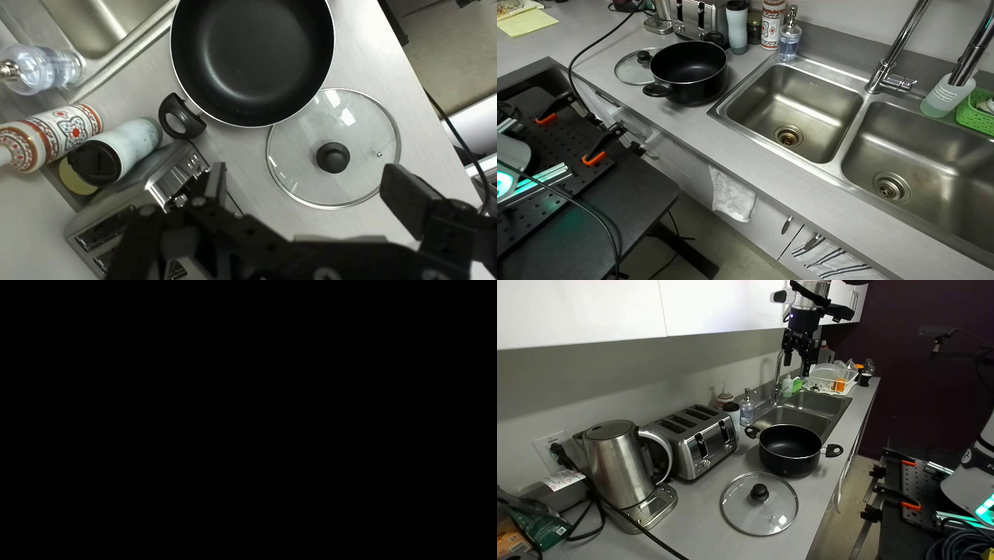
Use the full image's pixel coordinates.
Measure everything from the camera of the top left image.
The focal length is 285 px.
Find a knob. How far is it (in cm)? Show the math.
Pixel: (332, 158)
Endpoints: (316, 158), (349, 158)
Span in the image = 349 − 316 = 33 px
True span ≈ 6.0 cm
Depth = focal length × true span / span in the image = 285 × 6.0 / 33 = 51.8 cm
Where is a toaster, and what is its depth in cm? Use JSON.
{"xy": [156, 174], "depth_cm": 48.1}
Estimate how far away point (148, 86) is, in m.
0.60
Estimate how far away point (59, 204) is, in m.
0.66
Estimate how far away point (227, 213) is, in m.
0.11
